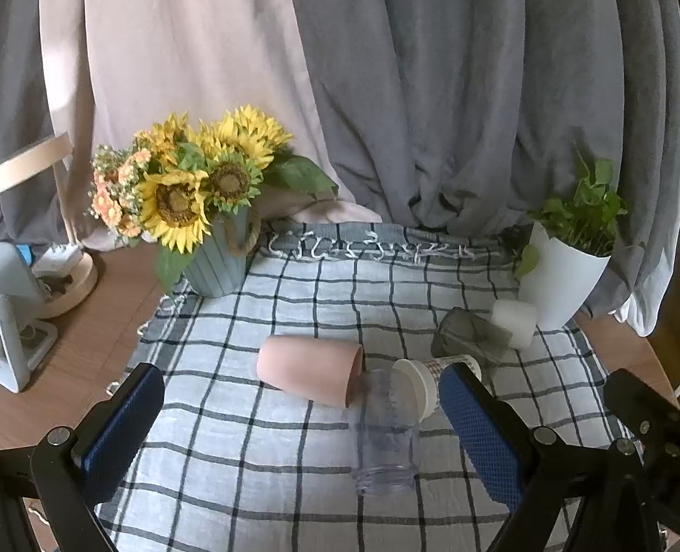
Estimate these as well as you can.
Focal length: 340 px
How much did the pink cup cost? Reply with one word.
Unknown
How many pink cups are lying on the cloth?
Just one
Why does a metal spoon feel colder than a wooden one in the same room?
Metal conducts heat away from your hand faster than wood does.
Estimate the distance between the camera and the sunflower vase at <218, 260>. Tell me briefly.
18.2 inches.
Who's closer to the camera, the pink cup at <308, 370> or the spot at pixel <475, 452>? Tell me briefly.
The spot at pixel <475, 452>, it seems.
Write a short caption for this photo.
Cups scattered between two potted plants
